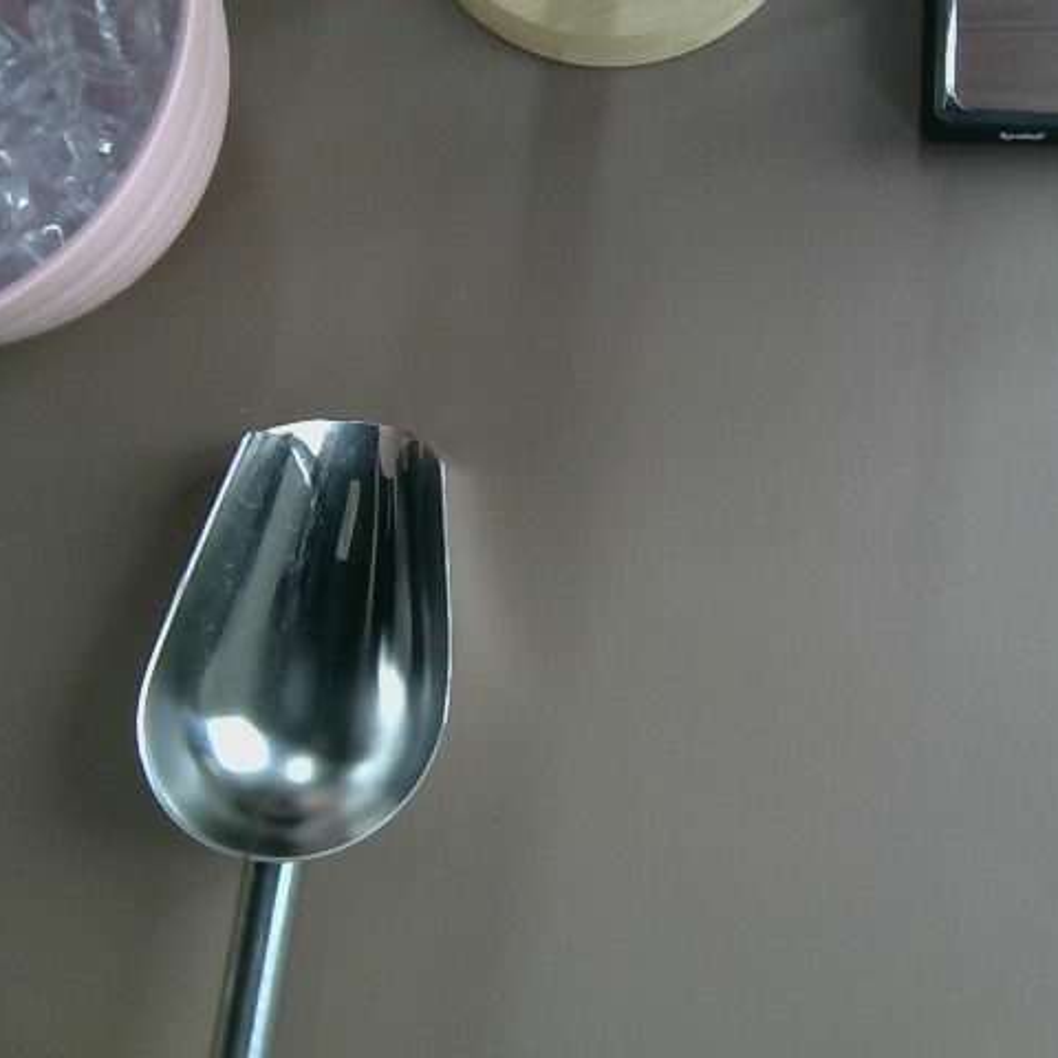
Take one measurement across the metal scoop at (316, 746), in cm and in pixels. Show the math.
Actual span ≈ 9.6 cm
Opposite edges: (145, 680), (418, 786)
Span in the image = √((418 - 145)² + (786 - 680)²) = 293 px
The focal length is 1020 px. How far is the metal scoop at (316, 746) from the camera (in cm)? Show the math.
Depth = focal length × actual span / span in the image = 1020 × 9.6 / 293 = 33.4 cm
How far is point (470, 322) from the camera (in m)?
0.37
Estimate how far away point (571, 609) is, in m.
0.37
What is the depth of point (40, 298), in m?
0.29
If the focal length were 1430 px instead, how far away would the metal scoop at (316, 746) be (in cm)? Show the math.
Depth = focal length × actual span / span in the image = 1430 × 9.6 / 293 = 46.9 cm
